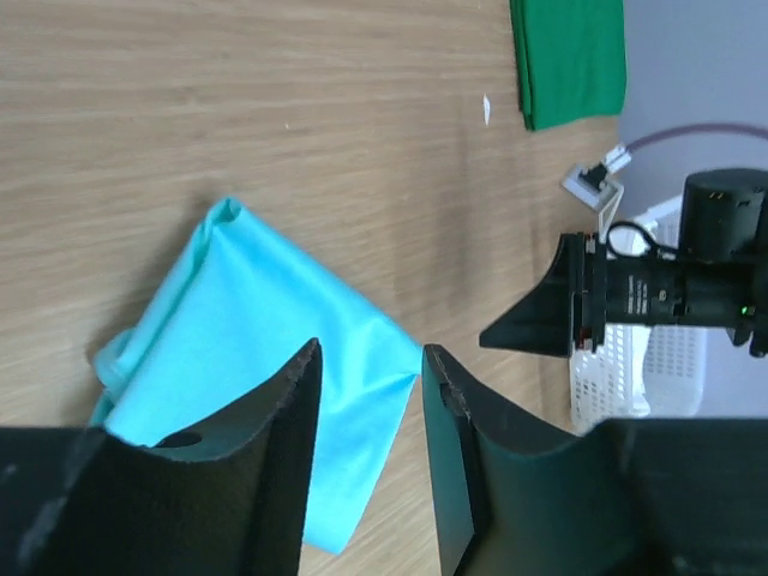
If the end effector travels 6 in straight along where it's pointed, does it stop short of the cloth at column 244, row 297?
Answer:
no
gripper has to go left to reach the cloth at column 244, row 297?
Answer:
yes
